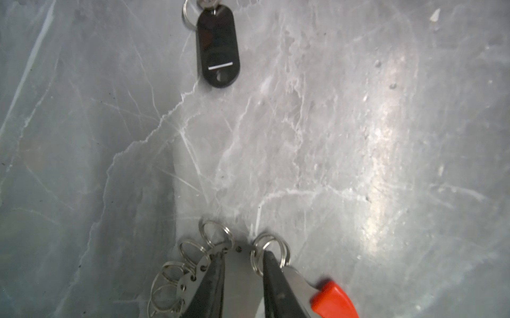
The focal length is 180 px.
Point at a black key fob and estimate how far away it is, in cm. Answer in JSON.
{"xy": [218, 50], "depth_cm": 10.1}
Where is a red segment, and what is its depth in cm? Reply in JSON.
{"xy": [332, 304], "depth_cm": 10.6}
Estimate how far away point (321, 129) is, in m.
0.10
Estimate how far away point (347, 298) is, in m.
0.11
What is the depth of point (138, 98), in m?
0.12
